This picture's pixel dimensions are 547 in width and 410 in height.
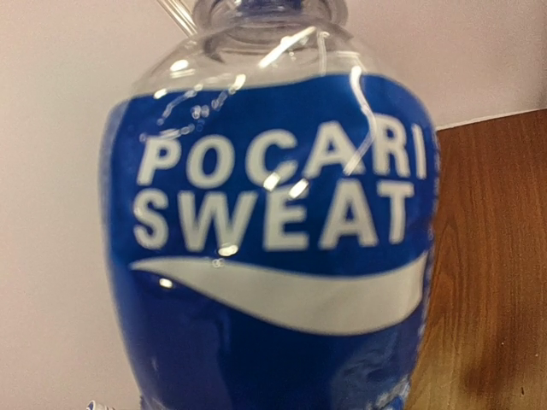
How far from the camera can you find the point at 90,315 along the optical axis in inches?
16.14

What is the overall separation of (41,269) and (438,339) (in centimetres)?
58.7

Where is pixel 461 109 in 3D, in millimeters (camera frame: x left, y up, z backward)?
(-377, 217, -491)

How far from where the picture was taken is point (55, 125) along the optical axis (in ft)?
1.28

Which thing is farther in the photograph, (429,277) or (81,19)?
(81,19)

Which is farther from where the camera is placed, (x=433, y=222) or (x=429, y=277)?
(x=433, y=222)

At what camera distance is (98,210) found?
448mm

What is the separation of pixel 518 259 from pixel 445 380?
169 millimetres

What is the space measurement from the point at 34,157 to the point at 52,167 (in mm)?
40

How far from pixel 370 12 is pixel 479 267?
477 mm

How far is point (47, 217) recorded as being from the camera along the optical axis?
0.38 metres

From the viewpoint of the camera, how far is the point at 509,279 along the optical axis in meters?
0.26

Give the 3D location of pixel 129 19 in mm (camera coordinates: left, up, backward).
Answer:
(344, 443, -489)

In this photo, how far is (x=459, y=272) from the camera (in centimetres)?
31.1

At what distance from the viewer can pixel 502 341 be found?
221mm

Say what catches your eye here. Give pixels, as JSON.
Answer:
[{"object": "label", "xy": [273, 239]}]

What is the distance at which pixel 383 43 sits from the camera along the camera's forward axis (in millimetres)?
473
